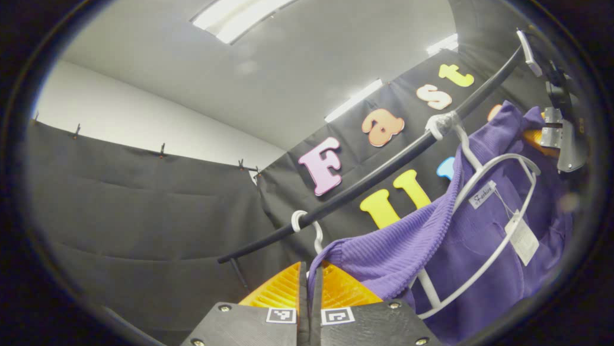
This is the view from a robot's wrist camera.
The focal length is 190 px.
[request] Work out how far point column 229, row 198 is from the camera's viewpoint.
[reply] 40.8 inches, roughly.
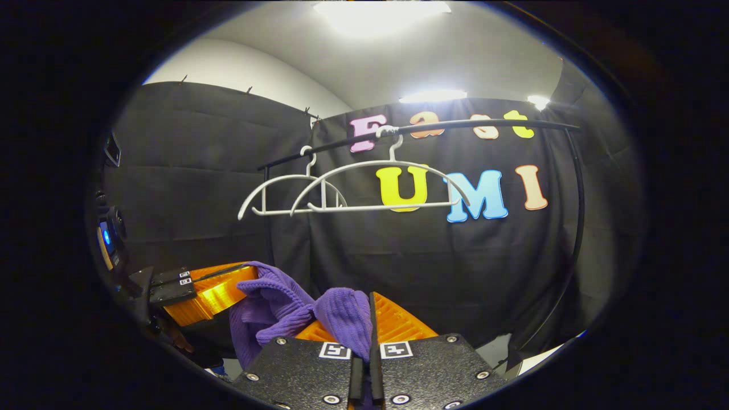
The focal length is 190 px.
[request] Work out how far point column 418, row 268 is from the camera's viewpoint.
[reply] 35.3 inches, roughly.
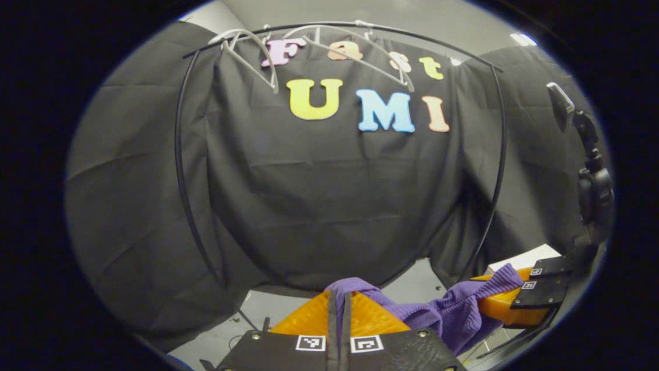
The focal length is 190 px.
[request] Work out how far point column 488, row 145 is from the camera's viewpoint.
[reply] 32.6 inches, roughly.
